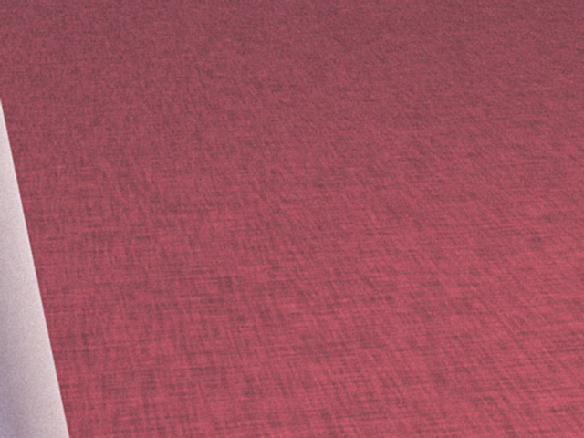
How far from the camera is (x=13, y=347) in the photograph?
619 millimetres

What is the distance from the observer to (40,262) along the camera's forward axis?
1536 mm

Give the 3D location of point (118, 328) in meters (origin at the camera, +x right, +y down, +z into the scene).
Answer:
(-0.169, 0.107, 1.376)

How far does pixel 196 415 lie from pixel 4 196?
0.629m

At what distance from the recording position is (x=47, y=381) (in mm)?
640

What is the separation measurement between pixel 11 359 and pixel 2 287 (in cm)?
3.3

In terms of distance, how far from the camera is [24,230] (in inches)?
24.63

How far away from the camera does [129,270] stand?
59.64 inches

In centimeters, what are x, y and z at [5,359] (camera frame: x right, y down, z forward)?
(-12.5, 6.2, 61.8)

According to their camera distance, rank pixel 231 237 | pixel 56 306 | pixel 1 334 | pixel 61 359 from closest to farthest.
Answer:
pixel 1 334
pixel 61 359
pixel 56 306
pixel 231 237

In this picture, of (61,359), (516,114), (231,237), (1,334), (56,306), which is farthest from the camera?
(516,114)

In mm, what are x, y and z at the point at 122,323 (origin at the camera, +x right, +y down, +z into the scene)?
(-166, 102, 1388)

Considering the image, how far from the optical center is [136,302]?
4.710 ft

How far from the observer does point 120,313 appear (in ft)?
4.626

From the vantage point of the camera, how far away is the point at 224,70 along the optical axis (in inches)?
91.34

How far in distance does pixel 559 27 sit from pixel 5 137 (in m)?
2.134

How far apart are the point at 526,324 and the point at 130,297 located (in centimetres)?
39.9

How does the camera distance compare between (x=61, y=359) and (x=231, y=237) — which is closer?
(x=61, y=359)

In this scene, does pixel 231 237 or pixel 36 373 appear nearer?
pixel 36 373

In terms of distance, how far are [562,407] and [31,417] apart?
27.40 inches

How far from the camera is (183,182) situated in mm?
1787

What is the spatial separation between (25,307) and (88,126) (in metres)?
1.417

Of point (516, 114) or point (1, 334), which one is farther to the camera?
point (516, 114)
